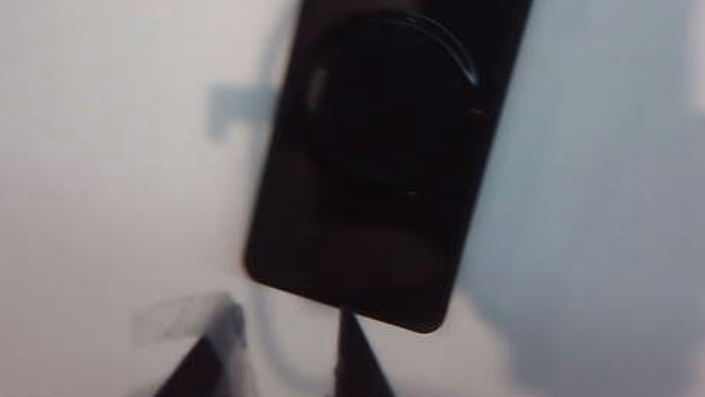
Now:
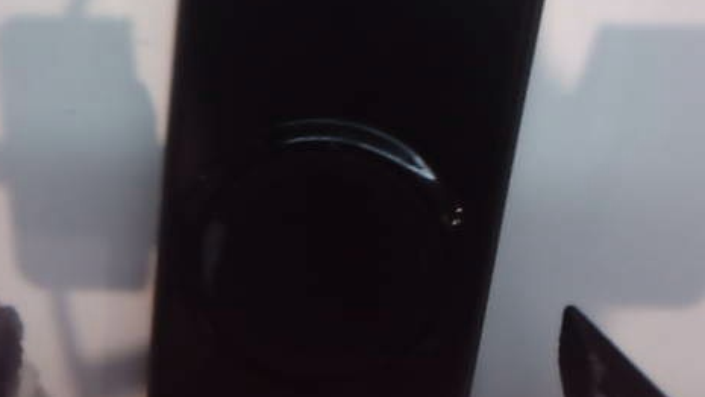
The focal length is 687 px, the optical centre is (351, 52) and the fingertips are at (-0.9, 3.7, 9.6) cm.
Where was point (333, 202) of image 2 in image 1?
[399, 64]
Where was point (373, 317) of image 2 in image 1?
[413, 146]
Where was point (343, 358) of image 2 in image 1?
[389, 173]
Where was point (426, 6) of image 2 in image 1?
out of view
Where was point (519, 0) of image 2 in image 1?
out of view
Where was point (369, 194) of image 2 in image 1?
[422, 62]
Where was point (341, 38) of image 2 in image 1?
out of view
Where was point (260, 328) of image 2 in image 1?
[338, 143]
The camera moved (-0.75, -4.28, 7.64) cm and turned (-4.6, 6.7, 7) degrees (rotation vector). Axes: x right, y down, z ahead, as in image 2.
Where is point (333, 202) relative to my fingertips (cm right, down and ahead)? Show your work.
Match in image 1: (399, 64)
Lens distortion: small
With the camera's turn undone = (399, 64) rotated by (4.6, -6.7, -7) degrees = (316, 8)
Disparity in y = 8 − 202 = -194 px
Pixels from centre = 8 − 52 = -44 px
Depth = (focal length × move down − pixels from centre × move ahead) ÷ disparity = (687 × (-4.28) − (-44) × 7.64) ÷ (-194) = (-2940.36 − (-336.16)) ÷ (-194) = -2604.2 ÷ (-194) = 13.4 cm
Right of the camera = (x − centre x) × depth ÷ focal length = (333 − 351) × 13.4 ÷ 687 = -0.4 cm
Down from the camera = (y − centre y) × depth ÷ focal length = (202 − 52) × 13.4 ÷ 687 = 2.9 cm
From the fingertips = (right, down, depth) − fingertips = (-0.4, 2.9, 13.4) − (-0.9, 3.7, 9.6) = (0.5, -0.8, 3.8) cm
Between the fingers? no
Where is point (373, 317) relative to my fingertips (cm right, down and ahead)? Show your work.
Match in image 1: (413, 146)
Lens distortion: small
With the camera's turn undone = (413, 146) rotated by (4.6, -6.7, -7) degrees = (340, 87)
Disparity in y = 87 − 317 = -230 px
Pixels from centre = 87 − 52 = 35 px
Depth = (focal length × move down − pixels from centre × move ahead) ÷ disparity = (687 × (-4.28) − 35 × 7.64) ÷ (-230) = (-2940.36 − 267.4) ÷ (-230) = -3207.76 ÷ (-230) = 13.9 cm
Right of the camera = (x − centre x) × depth ÷ focal length = (373 − 351) × 13.9 ÷ 687 = 0.4 cm
Down from the camera = (y − centre y) × depth ÷ focal length = (317 − 52) × 13.9 ÷ 687 = 5.4 cm
From the fingertips = (right, down, depth) − fingertips = (0.4, 5.4, 13.9) − (-0.9, 3.7, 9.6) = (1.3, 1.7, 4.3) cm
Between the fingers? no
